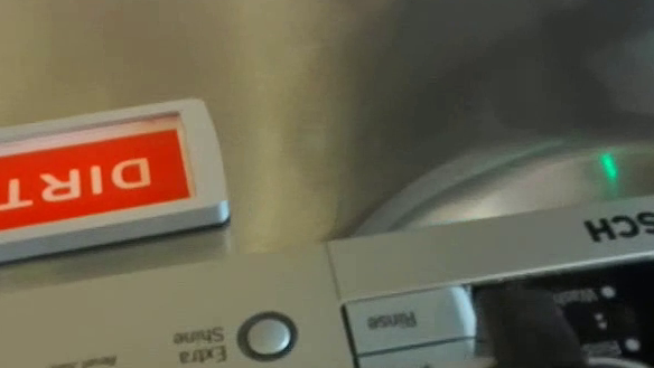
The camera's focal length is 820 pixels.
Which is the more faraway one, pixel (336, 211) or pixel (381, 276)?

pixel (336, 211)

What's the z-distance of pixel (361, 290) from the camera? (Unit: m) No need to be exact.

~0.19 metres

i need the depth for pixel (557, 342)
(Unit: m) No need to be exact.

~0.14 metres

